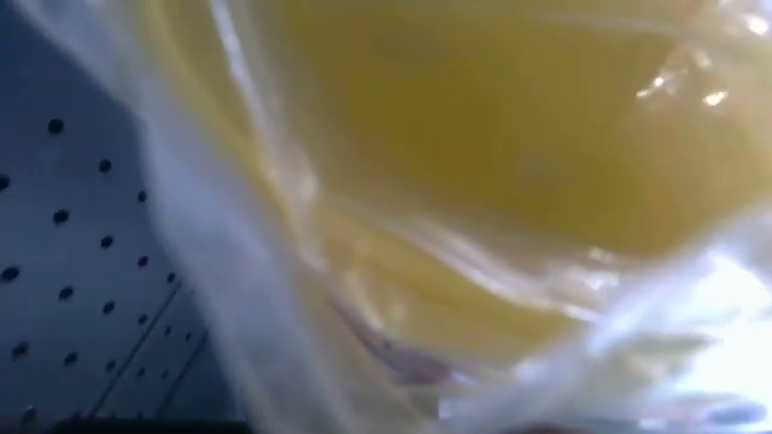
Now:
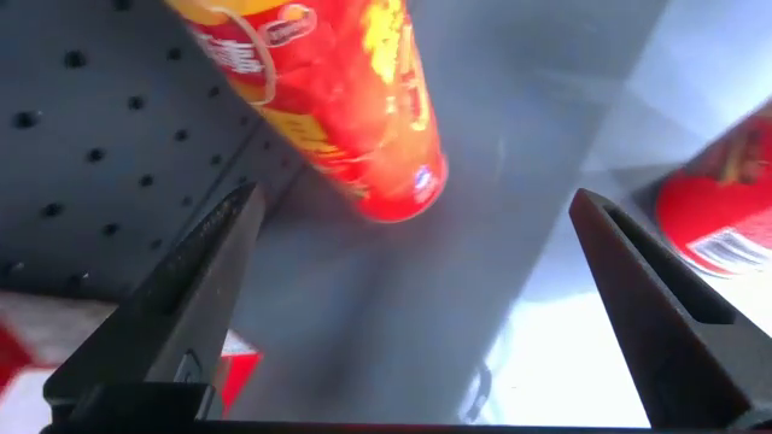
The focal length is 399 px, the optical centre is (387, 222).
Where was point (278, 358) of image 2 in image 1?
out of view
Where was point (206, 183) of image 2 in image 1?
[160, 299]
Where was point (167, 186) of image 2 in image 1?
[125, 307]
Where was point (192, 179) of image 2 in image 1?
[148, 297]
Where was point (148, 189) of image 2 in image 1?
[109, 313]
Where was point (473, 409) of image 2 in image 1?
out of view
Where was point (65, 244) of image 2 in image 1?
[25, 378]
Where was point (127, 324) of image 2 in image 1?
on the gripper
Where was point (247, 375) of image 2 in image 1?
out of view
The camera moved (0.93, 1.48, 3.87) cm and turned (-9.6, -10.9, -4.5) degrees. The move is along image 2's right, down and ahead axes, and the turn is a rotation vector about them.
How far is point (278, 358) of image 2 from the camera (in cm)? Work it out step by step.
Match in image 1: out of view, so can't triangulate
Depth by eye ~ 22.7 cm
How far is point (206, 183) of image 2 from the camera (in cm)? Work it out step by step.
Match in image 1: (160, 299)
Lens distortion: small
Without the rotation = (160, 299) rotated by (9.6, 10.9, 4.5) degrees = (252, 214)
Shift in x = 252 - 206 = 46 px
Pixels from centre = 252 - 387 = -135 px
Depth = (focal length * move right - pixels from centre * move ahead) / shift = (399 * 0.93 - (-135) * 3.87) / 46 = (371.07 - (-522.45)) / 46 = 893.52 / 46 = 19.4 cm
